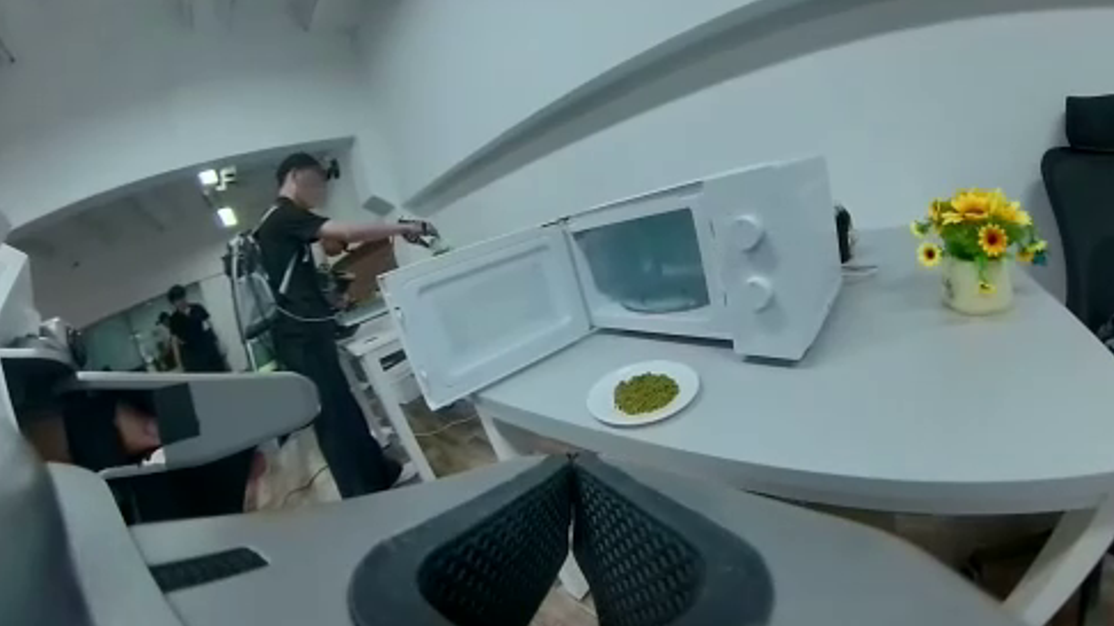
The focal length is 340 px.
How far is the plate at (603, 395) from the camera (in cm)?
45.7
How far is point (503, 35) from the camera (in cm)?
139.9
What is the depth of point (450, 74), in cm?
171.7
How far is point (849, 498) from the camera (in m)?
0.228
